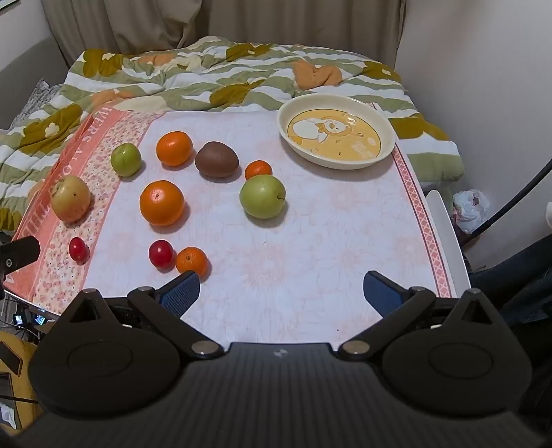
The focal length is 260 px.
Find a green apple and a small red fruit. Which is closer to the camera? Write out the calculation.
Green apple: at (263, 193), depth ≈ 29.5 cm
Small red fruit: at (161, 252), depth ≈ 26.7 cm
Depths: 26.7 < 29.5
Answer: small red fruit
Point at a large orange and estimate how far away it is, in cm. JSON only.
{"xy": [161, 200], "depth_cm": 28.6}
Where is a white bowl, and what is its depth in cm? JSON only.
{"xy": [311, 101], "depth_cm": 45.1}
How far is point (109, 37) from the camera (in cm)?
101.3
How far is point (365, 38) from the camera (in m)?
1.222
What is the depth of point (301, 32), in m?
1.214
